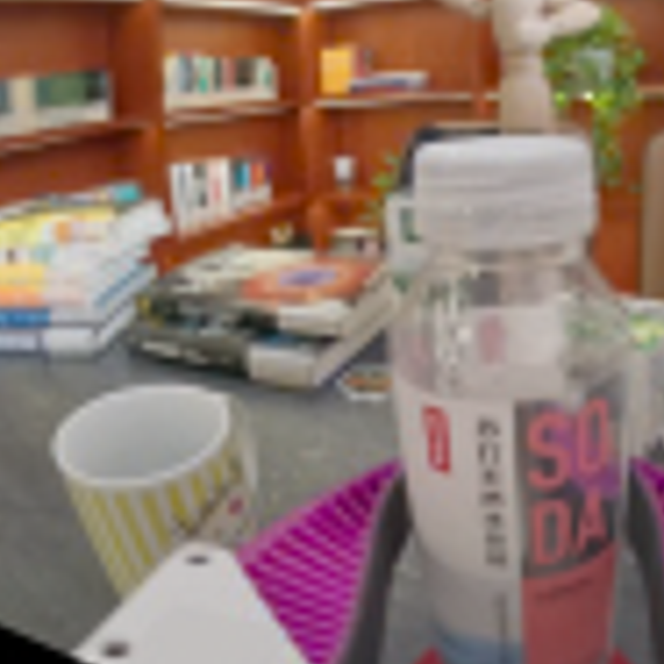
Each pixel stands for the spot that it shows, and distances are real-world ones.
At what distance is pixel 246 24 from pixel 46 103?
3.617ft

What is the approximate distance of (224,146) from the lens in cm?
251.0

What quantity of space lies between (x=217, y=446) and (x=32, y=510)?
0.680 feet

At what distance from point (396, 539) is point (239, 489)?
121mm

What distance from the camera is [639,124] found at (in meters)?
2.036

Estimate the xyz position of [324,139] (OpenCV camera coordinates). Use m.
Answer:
(-0.054, -0.859, 2.743)

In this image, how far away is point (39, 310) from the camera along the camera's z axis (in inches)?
23.62

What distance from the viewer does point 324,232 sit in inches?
112.08

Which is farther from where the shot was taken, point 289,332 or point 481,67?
point 481,67

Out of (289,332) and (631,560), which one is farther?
(289,332)

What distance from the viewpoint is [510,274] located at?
107mm

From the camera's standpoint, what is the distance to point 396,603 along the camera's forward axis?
266mm

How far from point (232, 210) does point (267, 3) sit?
84.3 centimetres

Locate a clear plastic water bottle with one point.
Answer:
(510, 424)

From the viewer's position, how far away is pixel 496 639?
0.133m

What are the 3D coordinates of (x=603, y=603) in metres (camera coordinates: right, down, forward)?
(0.060, 0.070, 0.133)

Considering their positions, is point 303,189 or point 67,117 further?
point 303,189

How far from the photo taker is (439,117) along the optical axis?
8.199 feet
